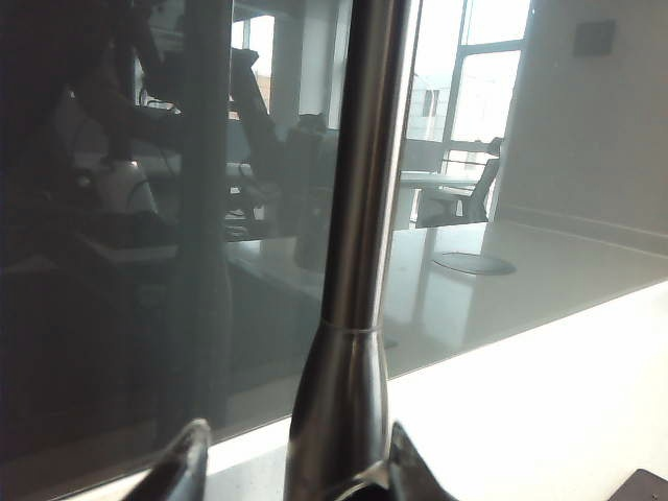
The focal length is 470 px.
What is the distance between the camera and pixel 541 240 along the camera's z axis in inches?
16.75

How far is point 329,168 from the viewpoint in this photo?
0.25 metres

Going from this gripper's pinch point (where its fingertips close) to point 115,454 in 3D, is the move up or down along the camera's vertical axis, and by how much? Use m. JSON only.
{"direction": "down", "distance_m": 0.055}

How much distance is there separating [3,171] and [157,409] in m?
0.12

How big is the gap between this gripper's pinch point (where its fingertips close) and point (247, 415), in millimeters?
179

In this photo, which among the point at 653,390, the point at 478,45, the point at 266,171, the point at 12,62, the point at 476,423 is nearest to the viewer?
the point at 12,62

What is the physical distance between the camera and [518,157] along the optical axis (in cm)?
36.8

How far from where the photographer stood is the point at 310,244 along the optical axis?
257 mm

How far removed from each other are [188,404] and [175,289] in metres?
0.06

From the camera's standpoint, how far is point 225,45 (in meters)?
0.20

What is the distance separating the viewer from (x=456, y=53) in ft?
0.95

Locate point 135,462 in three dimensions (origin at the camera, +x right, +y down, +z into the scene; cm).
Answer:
(-9.9, 10.0, 22.6)

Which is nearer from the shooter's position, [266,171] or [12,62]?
[12,62]

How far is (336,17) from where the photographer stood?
8.94 inches

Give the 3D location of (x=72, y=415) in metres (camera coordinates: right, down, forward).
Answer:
(-0.115, 0.070, 0.202)

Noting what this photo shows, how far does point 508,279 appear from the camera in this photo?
40.5 cm

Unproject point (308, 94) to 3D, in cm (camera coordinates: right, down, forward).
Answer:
(-1.7, -7.6, 23.1)

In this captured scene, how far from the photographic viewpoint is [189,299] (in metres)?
0.22

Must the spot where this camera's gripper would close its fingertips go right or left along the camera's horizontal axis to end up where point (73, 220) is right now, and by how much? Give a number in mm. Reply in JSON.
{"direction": "left", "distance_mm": 94}

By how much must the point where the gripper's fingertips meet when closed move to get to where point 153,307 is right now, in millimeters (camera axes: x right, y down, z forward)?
(-74, -13, 116)

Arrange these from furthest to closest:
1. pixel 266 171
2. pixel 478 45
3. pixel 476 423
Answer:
pixel 476 423
pixel 478 45
pixel 266 171

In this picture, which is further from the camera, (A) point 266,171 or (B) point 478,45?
(B) point 478,45

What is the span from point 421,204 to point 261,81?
137mm

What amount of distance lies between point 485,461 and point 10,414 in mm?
288

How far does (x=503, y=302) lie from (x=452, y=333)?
0.07 m

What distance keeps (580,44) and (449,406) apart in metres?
0.31

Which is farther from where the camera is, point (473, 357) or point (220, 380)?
point (473, 357)
